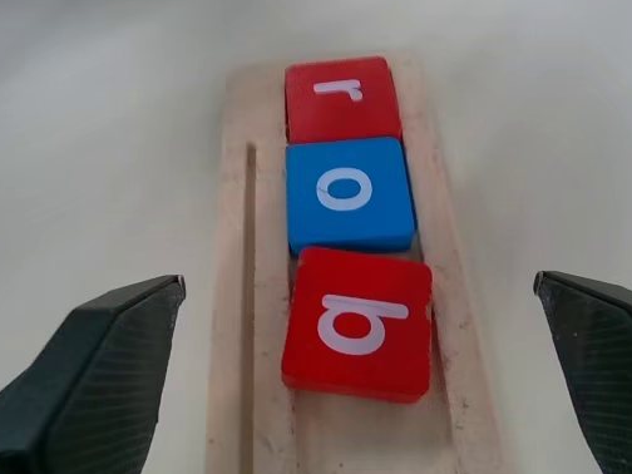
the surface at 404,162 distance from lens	0.13 m.
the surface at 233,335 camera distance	0.12 m.
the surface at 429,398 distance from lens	0.11 m.
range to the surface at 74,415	0.06 m.
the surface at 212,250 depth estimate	0.15 m.
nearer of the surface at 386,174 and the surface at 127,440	The surface at 127,440.
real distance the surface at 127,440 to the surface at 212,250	0.08 m.
